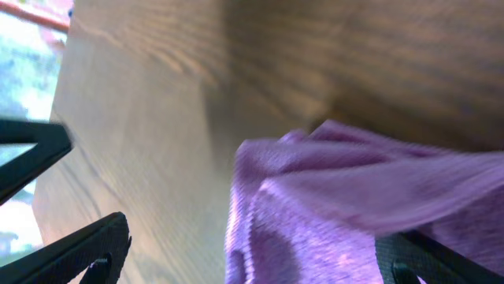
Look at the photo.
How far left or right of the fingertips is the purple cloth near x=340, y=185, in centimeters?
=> right by 4.2 centimeters
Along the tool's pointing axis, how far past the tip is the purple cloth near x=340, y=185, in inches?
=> 1.1 inches
